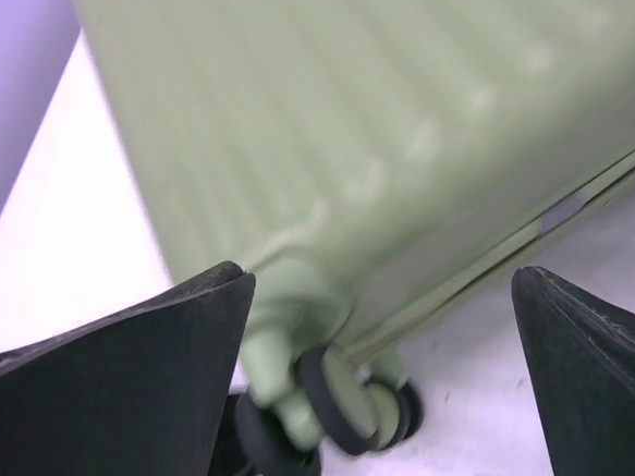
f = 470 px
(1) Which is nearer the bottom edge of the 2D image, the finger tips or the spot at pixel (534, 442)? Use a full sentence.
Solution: The spot at pixel (534, 442) is nearer the bottom of the 2D image than the finger tips.
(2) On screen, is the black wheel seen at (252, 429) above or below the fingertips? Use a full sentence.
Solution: The black wheel seen at (252, 429) appears below the fingertips in the photo.
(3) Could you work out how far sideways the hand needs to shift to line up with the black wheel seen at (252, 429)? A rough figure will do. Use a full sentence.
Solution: Taken left-right from the claw, the black wheel seen at (252, 429) is located 2 in to the left.
